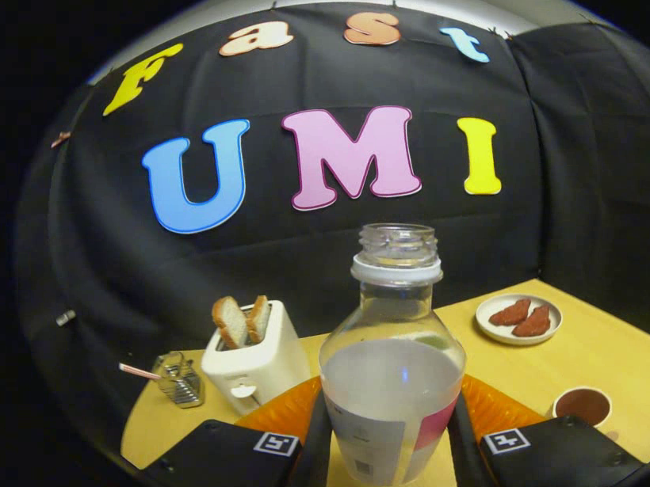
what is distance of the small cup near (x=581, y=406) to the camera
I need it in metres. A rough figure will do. 0.12
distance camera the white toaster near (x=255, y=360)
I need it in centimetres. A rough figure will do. 27
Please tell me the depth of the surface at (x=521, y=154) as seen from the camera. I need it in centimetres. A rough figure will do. 72
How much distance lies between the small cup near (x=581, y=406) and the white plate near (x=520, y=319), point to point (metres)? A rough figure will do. 0.32
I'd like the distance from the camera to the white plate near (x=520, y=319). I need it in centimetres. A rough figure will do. 41
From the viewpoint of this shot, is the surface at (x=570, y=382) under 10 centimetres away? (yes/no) No.
